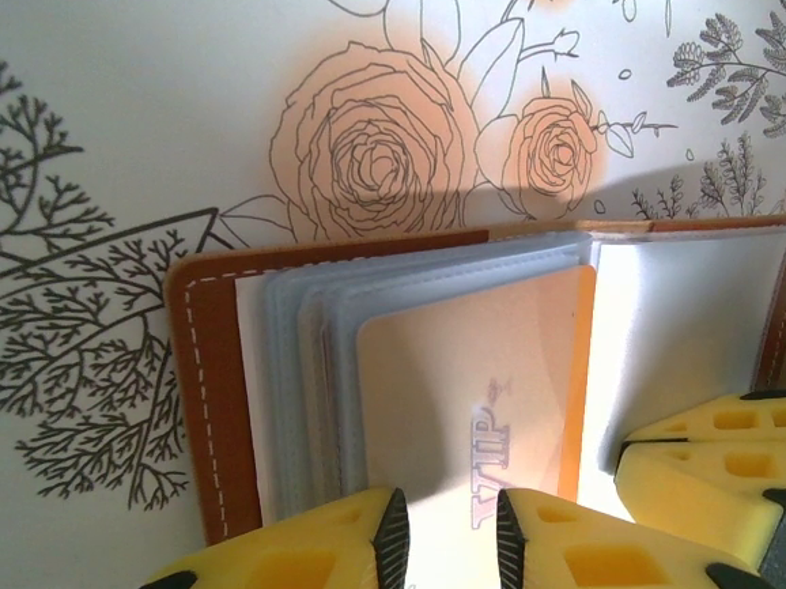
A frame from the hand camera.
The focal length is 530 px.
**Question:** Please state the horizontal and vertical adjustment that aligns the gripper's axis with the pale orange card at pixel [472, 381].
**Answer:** right by 4 millimeters, then up by 20 millimeters

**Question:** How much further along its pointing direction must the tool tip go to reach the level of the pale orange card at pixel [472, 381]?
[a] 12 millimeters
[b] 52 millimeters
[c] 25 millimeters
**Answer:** [a] 12 millimeters

